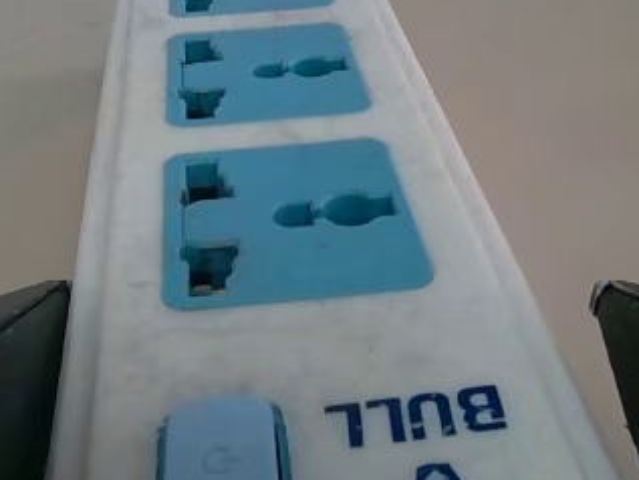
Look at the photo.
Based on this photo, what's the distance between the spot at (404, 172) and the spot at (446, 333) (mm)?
31 millimeters
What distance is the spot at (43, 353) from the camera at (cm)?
9.1 centimeters
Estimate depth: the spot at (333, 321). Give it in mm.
92 millimeters
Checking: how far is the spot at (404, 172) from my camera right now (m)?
0.114 meters
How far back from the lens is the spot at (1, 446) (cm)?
7.8 centimeters
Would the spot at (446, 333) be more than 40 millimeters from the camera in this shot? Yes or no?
yes
